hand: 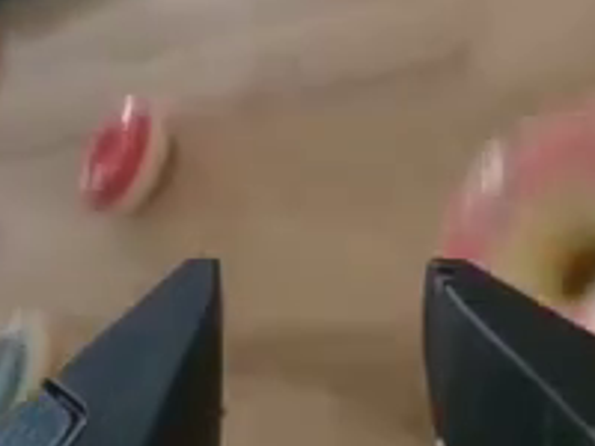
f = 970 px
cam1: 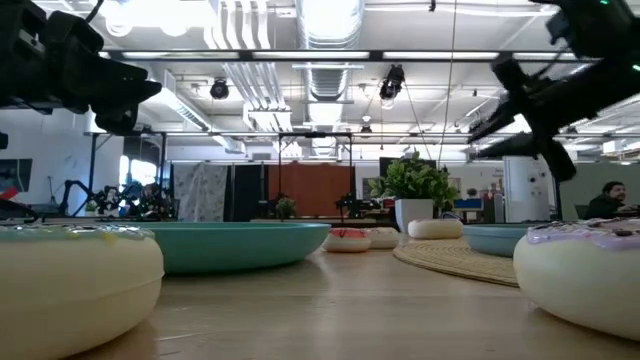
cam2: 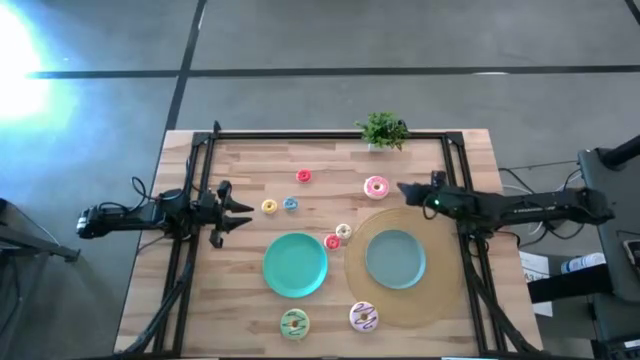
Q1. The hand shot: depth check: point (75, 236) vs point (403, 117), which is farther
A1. Point (75, 236).

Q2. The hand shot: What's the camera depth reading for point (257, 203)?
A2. Point (257, 203) sits about 0.361 metres away.

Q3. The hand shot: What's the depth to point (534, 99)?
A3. Point (534, 99) sits about 0.278 metres away.

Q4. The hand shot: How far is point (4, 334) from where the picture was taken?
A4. That's 0.446 metres.

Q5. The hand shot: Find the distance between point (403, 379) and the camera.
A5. 0.278 metres from the camera.

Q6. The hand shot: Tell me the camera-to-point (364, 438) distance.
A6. It's about 0.281 metres away.

